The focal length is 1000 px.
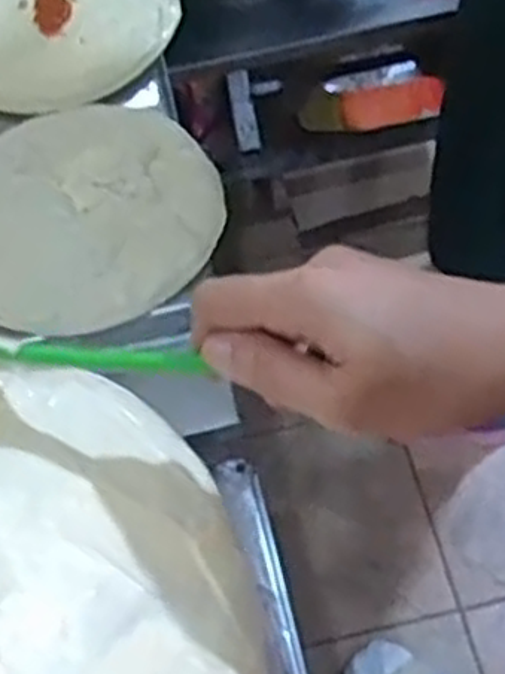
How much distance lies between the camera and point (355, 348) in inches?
13.07

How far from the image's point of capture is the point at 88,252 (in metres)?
0.671

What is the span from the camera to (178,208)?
2.260 ft

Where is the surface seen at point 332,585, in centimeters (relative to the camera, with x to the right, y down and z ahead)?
(10.4, 31.9, 131.9)

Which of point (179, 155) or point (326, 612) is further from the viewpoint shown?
point (326, 612)

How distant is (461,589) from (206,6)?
2.667 ft

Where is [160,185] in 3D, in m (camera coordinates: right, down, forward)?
(-0.066, -0.108, 0.701)

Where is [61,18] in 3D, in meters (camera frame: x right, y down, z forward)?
(-0.156, -0.261, 0.797)

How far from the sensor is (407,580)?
4.395 ft

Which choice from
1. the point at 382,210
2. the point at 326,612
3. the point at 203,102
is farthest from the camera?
the point at 203,102

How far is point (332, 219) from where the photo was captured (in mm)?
1537

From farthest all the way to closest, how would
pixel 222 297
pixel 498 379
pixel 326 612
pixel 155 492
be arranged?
pixel 326 612
pixel 155 492
pixel 222 297
pixel 498 379

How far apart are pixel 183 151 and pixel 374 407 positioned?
423 mm

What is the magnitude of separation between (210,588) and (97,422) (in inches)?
3.31

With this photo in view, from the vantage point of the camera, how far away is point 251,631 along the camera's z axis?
0.395 m

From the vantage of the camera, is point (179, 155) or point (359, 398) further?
point (179, 155)

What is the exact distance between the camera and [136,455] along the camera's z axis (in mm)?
420

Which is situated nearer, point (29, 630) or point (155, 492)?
point (29, 630)

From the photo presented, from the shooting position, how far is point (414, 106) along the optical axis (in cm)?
181.0

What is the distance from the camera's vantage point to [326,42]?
3.715 ft

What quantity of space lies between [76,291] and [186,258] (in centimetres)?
7.6

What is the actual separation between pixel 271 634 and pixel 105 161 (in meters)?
0.340

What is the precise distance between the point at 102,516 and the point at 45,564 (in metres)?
0.031
